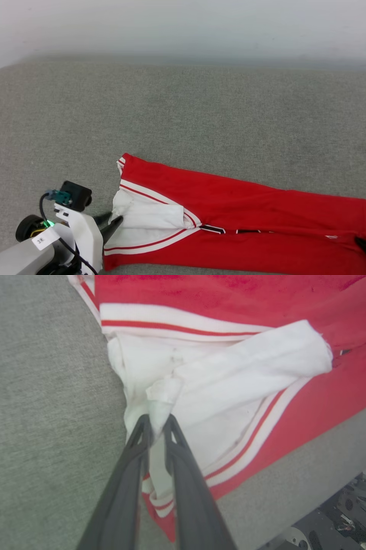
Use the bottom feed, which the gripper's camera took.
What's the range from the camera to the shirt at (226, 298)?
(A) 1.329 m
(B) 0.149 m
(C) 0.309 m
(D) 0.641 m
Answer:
(B)
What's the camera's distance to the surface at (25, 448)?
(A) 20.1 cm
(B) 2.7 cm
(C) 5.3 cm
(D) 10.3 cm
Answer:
(D)
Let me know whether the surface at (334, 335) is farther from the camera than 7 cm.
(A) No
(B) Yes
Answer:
(B)
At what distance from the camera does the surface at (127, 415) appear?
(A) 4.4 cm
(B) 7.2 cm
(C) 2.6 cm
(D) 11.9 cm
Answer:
(D)
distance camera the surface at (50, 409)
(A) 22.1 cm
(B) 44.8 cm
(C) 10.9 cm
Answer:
(C)
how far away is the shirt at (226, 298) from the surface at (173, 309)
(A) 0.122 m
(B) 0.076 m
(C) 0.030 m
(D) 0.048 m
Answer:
(D)
